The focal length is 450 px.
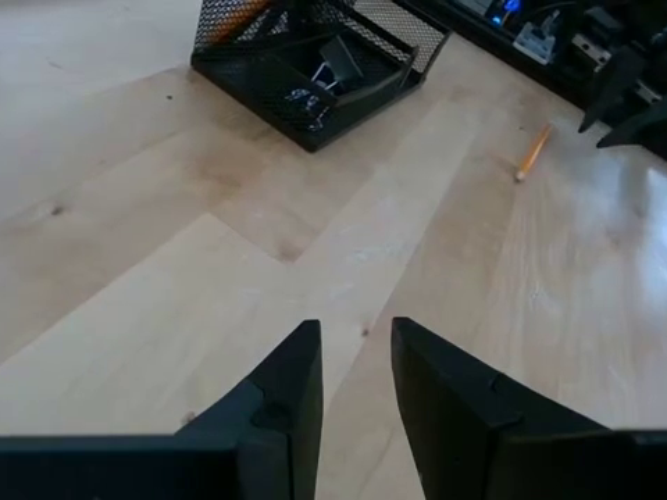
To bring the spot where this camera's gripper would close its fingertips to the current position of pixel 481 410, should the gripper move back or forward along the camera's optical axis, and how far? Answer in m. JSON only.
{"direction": "back", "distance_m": 0.046}

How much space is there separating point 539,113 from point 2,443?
0.561 meters

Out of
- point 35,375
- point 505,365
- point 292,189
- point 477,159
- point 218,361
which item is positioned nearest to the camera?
point 35,375

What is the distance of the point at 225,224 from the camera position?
209 millimetres

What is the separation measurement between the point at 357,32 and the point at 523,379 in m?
0.253

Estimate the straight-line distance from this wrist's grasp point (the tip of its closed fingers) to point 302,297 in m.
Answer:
0.091

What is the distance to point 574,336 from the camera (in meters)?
0.259

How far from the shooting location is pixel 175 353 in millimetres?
158

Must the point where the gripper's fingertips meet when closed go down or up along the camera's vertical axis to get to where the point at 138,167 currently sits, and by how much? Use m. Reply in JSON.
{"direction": "up", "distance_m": 0.060}

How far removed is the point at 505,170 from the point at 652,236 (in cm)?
14.9

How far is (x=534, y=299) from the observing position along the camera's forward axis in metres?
0.269

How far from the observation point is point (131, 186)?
0.660 ft

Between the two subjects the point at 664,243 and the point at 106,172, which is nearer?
the point at 106,172

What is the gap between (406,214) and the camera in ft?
0.898

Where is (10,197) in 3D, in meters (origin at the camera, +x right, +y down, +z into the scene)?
(-0.129, -0.021, 0.172)

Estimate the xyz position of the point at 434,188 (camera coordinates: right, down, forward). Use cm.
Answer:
(6.7, -4.2, 30.8)

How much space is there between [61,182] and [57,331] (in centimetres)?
7.3

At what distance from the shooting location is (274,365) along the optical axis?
3.09 inches

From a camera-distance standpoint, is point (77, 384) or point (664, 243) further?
point (664, 243)

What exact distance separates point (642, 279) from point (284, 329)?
11.48 inches

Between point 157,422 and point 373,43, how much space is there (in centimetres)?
28.5

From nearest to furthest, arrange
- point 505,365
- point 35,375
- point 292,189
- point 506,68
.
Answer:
point 35,375 < point 505,365 < point 292,189 < point 506,68

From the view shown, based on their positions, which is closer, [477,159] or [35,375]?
[35,375]

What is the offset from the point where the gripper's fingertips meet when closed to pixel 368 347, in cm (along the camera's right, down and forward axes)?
(1.1, 2.2, 8.6)

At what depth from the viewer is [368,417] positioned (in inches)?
6.82

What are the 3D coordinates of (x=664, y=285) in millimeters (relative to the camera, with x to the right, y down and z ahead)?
(247, 27, 346)

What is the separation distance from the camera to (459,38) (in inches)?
22.93
